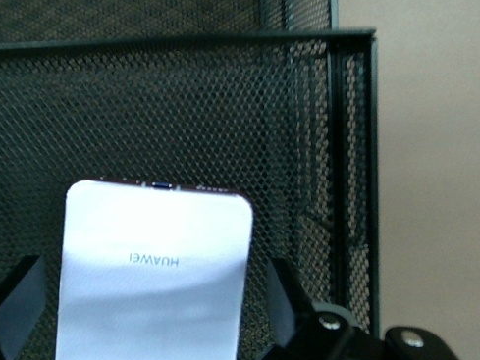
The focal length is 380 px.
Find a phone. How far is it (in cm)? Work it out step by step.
Pixel: (152, 275)
Endpoints: (61, 270), (244, 282)
Apparent size = √((244 − 61)² + (282 − 270)²) = 183 px
Physical size ≈ 7.2 cm
Depth = focal length × physical size ÷ apparent size = 380 × 7.2 ÷ 183 = 15.0 cm
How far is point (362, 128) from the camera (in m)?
0.148
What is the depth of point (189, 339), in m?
0.150
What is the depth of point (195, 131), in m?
0.283
